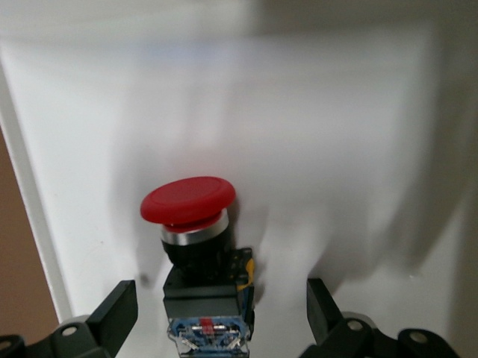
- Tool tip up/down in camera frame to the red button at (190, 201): up
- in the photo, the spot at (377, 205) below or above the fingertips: above
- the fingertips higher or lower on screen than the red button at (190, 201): lower
